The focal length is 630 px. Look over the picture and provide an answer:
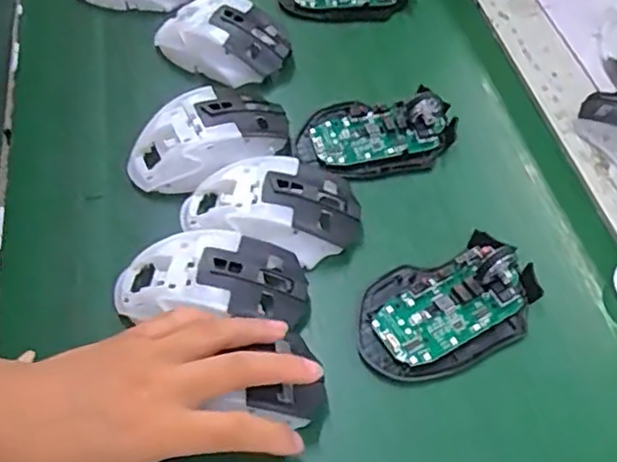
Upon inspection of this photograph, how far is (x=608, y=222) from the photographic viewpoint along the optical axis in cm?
42.0

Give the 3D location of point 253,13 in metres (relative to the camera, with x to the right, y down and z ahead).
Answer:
(-0.043, -0.168, 0.499)

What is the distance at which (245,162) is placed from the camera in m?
0.408

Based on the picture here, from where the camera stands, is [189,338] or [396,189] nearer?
[189,338]

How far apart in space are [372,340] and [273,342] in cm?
6.5

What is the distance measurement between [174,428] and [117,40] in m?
0.401

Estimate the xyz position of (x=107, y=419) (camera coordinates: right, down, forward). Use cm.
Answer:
(-8.8, 8.3, 27.3)

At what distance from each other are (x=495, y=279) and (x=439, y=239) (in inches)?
1.72

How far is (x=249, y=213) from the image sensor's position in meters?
0.389

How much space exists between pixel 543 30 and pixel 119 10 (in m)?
0.363

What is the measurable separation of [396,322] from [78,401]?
0.179 m

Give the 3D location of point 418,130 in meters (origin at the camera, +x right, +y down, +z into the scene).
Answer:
(0.078, -0.071, 0.452)

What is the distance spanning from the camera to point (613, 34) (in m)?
0.512

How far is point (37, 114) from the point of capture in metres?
0.581

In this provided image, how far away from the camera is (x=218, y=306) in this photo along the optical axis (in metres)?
0.349

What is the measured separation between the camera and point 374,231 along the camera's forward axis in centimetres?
40.9

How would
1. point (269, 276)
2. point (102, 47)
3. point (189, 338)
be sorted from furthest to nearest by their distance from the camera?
point (102, 47), point (269, 276), point (189, 338)

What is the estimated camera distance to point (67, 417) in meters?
0.275

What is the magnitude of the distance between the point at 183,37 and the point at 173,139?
118mm

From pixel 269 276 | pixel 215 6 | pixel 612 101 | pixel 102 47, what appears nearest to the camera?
pixel 269 276

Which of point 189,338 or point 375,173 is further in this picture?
point 375,173

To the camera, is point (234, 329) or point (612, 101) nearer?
point (234, 329)

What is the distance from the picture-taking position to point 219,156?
1.402ft
